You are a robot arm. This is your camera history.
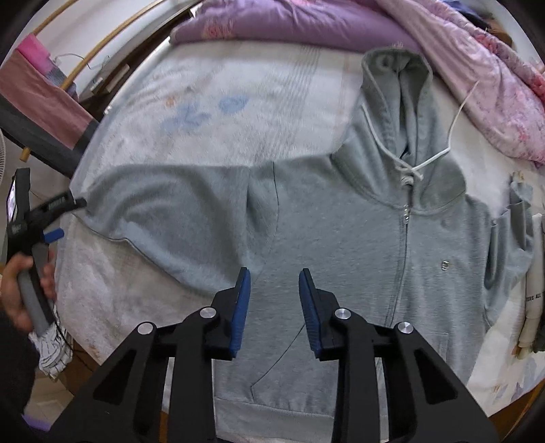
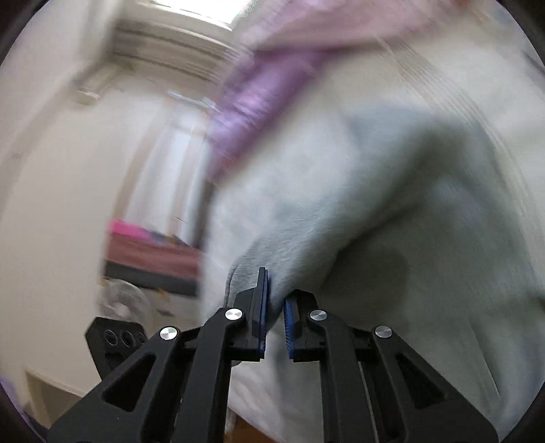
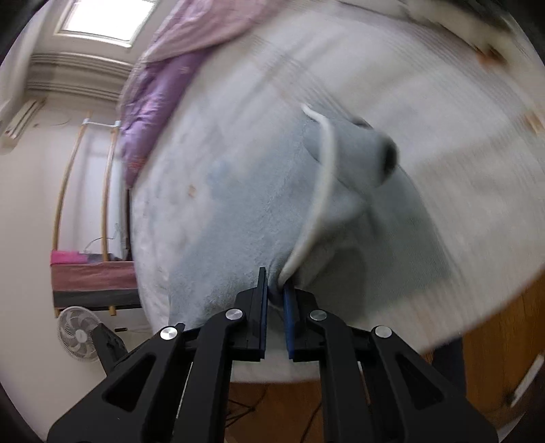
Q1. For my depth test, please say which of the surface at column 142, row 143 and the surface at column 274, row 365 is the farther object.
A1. The surface at column 142, row 143

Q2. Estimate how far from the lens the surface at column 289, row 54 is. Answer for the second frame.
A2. Approx. 45.0 centimeters

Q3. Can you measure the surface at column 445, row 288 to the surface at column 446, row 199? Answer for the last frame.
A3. Approx. 9.3 centimeters

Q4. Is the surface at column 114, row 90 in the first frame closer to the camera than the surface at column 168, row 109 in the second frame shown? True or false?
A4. True

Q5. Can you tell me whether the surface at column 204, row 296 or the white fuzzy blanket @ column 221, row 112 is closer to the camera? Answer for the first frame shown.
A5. The surface at column 204, row 296

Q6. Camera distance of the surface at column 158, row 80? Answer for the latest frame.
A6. Approx. 59.7 centimeters

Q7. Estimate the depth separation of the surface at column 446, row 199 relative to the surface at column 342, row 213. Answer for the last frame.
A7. Approx. 2.3 centimeters

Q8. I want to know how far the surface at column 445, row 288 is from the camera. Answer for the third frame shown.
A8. Approx. 15.2 centimeters

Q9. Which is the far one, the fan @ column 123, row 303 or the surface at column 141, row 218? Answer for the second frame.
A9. The surface at column 141, row 218

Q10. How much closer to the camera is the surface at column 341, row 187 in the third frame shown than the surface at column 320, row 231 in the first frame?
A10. 14.3 centimeters

